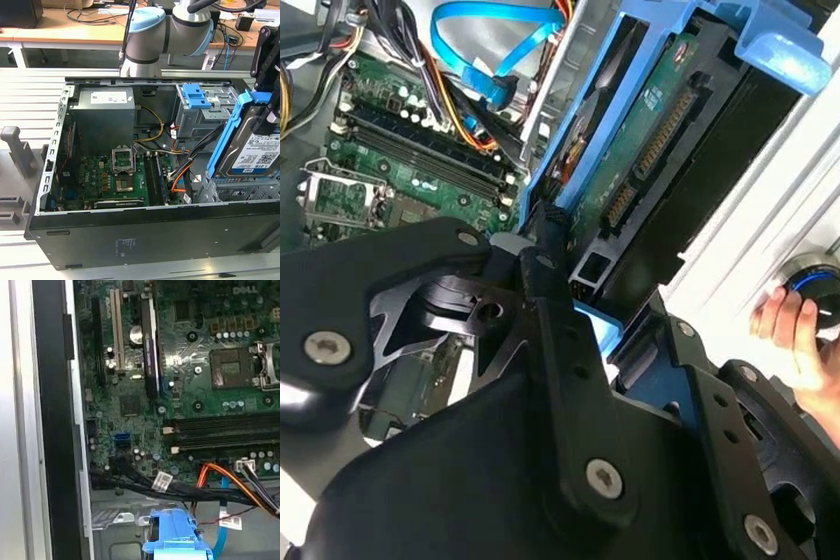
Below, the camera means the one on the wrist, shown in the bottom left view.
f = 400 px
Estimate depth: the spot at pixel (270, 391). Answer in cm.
Around 42.1 cm.
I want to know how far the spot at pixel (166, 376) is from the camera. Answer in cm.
Around 42.6 cm.
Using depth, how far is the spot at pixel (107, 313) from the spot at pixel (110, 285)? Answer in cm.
Around 3.3 cm.
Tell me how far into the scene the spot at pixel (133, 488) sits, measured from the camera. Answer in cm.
Around 35.6 cm.
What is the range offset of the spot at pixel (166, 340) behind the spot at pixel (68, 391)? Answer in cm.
Around 16.2 cm.
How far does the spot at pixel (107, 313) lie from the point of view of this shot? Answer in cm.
Around 43.2 cm.
